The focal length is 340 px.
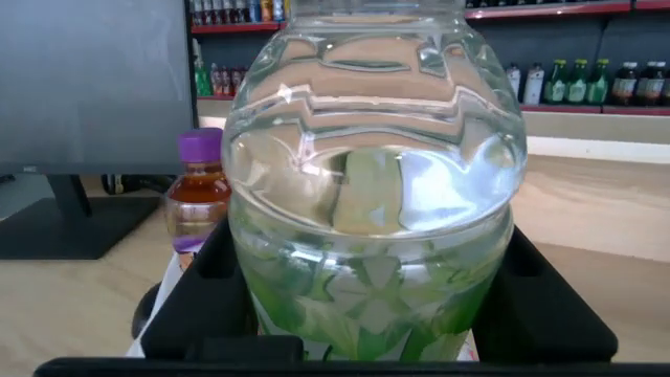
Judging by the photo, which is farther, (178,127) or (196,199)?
(178,127)

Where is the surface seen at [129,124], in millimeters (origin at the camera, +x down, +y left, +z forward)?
(-90, 293, 484)

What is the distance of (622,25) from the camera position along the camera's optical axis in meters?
1.485

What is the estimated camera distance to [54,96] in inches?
19.00

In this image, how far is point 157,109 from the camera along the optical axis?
47.7cm

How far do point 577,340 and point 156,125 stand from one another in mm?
525

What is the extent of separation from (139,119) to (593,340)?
54.3cm

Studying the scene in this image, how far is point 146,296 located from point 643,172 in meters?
0.586

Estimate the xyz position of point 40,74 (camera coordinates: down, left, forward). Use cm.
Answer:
(-15.7, 41.3, 47.6)

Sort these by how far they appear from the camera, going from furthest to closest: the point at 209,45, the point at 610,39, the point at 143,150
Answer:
the point at 209,45 → the point at 610,39 → the point at 143,150

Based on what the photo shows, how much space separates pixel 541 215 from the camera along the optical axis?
467 mm

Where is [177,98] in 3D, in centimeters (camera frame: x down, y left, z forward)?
(-12.2, 21.8, 47.2)

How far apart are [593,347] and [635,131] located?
16.23 inches

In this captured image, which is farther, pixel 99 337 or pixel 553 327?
pixel 99 337

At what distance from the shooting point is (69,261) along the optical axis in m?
0.483

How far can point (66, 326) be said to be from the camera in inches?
14.63

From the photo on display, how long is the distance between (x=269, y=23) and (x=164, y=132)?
1390 millimetres

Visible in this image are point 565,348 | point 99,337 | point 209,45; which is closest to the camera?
point 565,348

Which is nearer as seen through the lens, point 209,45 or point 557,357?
point 557,357

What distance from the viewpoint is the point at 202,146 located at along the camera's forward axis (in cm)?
21.5

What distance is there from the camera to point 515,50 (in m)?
1.662

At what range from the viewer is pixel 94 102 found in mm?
482

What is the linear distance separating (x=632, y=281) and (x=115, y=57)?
0.716 metres
